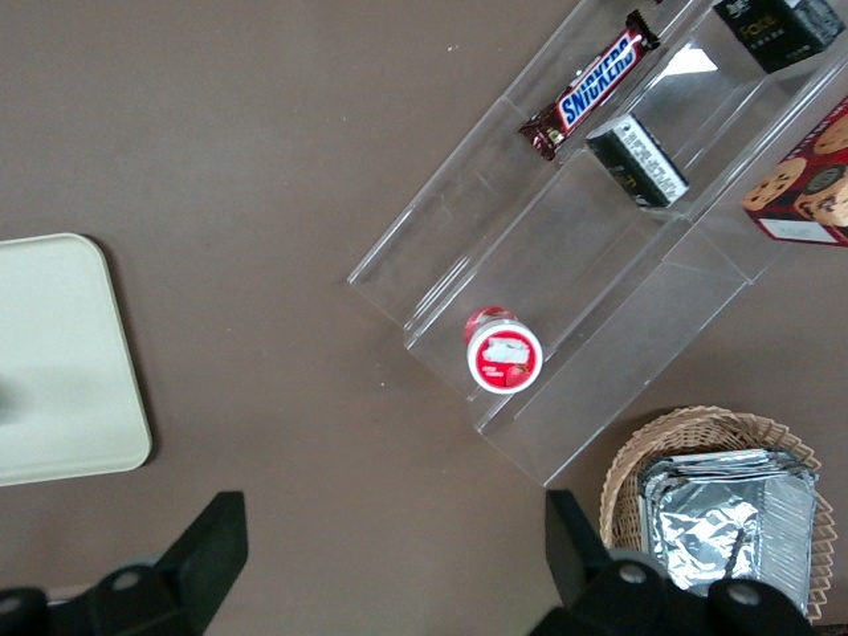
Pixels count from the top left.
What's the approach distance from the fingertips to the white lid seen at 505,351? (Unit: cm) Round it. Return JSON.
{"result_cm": 22}
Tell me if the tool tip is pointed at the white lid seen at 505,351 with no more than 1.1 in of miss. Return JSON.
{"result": false}
